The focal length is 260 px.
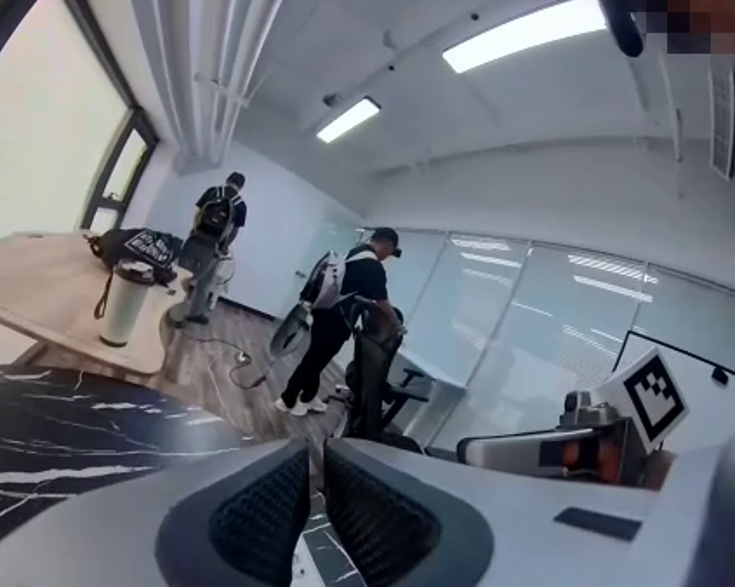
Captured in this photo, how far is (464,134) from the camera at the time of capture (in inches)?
118.33

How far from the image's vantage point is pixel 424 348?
296.5cm

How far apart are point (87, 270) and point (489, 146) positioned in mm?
3901

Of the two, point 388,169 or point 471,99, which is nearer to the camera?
point 471,99

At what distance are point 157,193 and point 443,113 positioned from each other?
3478 mm

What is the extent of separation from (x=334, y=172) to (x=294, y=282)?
6.660ft

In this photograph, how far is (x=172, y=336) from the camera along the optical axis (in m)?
2.012

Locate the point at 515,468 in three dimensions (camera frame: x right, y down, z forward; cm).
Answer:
(11.4, 12.6, 16.3)

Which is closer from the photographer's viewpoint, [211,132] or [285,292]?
[211,132]

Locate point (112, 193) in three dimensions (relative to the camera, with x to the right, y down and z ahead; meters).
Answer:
(-2.471, -1.068, 1.800)

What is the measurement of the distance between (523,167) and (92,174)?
4272mm

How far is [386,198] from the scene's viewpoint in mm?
4574

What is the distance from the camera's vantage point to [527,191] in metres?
2.697

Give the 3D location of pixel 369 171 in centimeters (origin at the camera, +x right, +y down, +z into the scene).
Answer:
(7.4, -226.8, 468.3)

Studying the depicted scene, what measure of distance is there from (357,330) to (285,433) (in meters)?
1.147

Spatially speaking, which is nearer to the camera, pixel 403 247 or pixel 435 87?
pixel 435 87

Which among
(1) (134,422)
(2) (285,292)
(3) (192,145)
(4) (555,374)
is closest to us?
(1) (134,422)

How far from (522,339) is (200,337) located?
311.3cm

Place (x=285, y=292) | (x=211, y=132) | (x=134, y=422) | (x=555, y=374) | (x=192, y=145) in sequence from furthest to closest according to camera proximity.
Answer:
(x=285, y=292), (x=192, y=145), (x=211, y=132), (x=555, y=374), (x=134, y=422)

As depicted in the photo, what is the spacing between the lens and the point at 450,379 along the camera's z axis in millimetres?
2410

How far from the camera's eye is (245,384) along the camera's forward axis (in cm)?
199.7

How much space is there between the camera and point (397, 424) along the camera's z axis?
262.8 cm

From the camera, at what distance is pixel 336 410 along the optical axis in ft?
7.874
